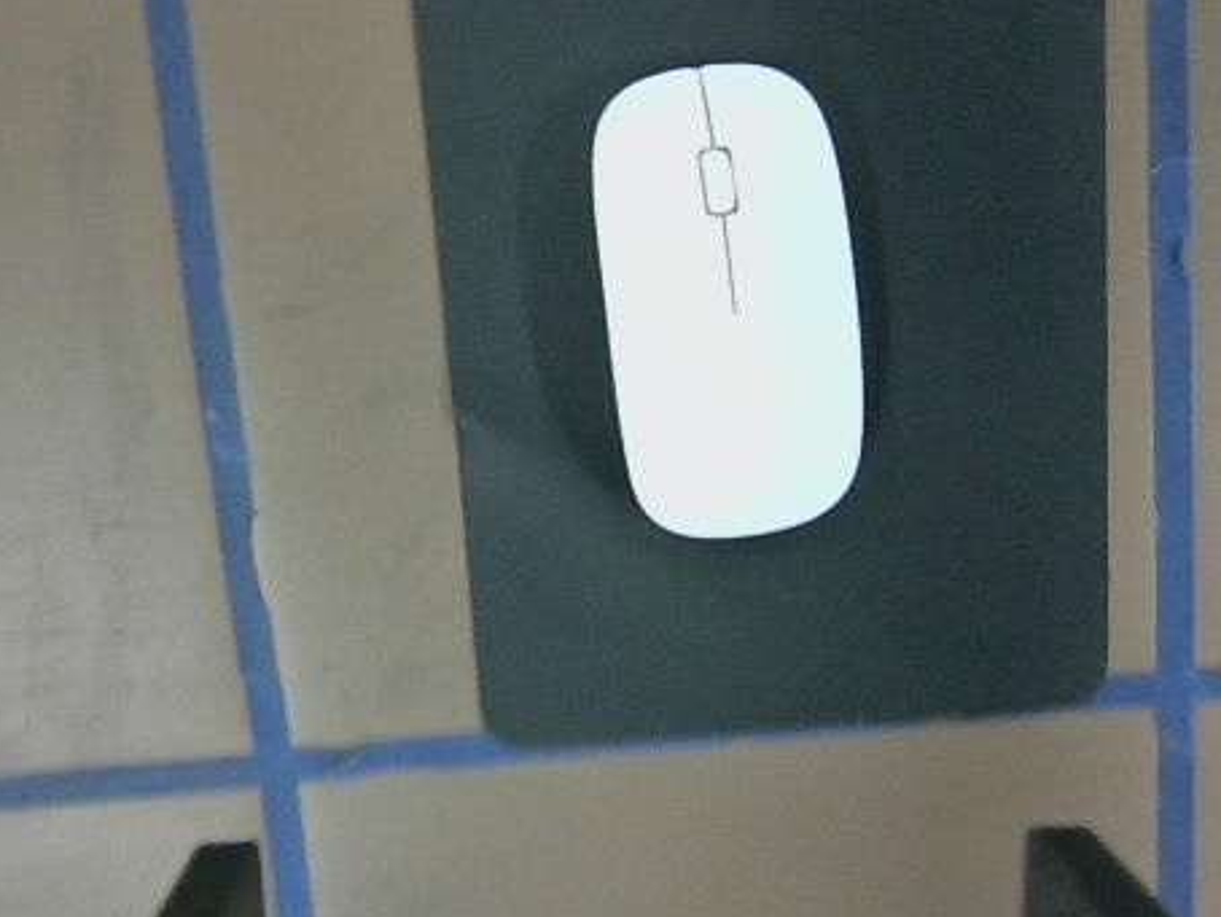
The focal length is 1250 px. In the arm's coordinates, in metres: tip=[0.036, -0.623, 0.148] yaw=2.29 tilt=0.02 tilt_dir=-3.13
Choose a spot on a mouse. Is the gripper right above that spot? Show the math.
Mouse: at (727, 254)
Going straight down, the gripper lands at: (585, 573)
Gap right in the image ~ 0.032 m
Gap up in the image ~ 0.079 m
Image right, in the arm's axes = (cos(yaw), sin(yaw)) = (cos(2.29), sin(2.29)) = (-0.659, 0.752)
Image up, in the arm's axes = (-sin(yaw), cos(yaw)) = (-0.752, -0.659)
Move = gap right * image right + gap up * image up = 0.032 * (-0.659, 0.752) + 0.079 * (-0.752, -0.659) = (-0.080, -0.028) m
Target = tip + move = (0.036, -0.623) + (-0.080, -0.028) = (-0.044, -0.651) m
Distance to move = sqrt((-0.080)**2 + (-0.028)**2) = 0.085 m
Lined up (within 0.02 m)? 0.085 >= 0.02, so no
